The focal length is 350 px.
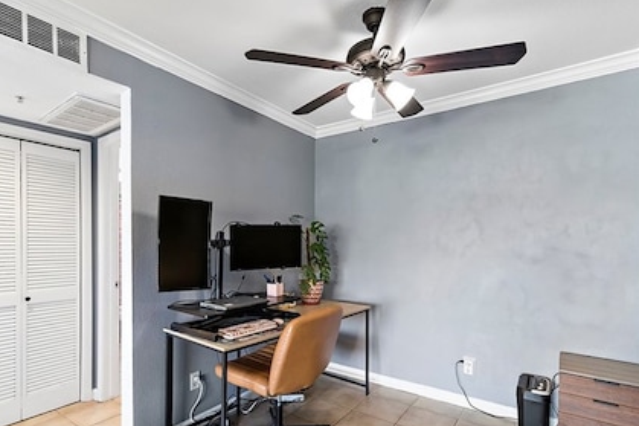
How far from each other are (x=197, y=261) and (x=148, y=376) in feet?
2.54

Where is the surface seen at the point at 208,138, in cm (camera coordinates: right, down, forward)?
(-83, -53, 256)

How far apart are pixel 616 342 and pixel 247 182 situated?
2.82 meters

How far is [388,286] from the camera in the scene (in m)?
3.21

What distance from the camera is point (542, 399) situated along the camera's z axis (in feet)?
7.20

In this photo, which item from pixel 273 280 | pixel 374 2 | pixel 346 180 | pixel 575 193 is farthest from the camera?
pixel 346 180

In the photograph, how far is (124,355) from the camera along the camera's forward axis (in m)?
2.00

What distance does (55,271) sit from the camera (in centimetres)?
259

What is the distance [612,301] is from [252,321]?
2.35m

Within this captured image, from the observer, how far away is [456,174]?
9.74ft

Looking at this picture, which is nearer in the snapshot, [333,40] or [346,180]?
[333,40]

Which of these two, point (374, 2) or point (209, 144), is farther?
point (209, 144)

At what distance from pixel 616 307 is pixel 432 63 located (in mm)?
2007

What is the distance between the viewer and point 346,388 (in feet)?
9.99

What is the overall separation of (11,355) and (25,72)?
195cm

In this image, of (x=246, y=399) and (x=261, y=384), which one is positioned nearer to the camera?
(x=261, y=384)

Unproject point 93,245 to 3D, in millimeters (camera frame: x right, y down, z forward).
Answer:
(-1907, 284, 2801)

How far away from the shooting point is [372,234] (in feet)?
11.0

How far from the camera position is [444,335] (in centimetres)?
289

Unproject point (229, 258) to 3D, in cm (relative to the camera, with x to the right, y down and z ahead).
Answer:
(-71, 37, 265)

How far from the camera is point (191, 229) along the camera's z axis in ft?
6.97

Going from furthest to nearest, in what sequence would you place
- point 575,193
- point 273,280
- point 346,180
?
point 346,180 → point 273,280 → point 575,193

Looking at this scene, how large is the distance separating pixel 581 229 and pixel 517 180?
0.53 meters
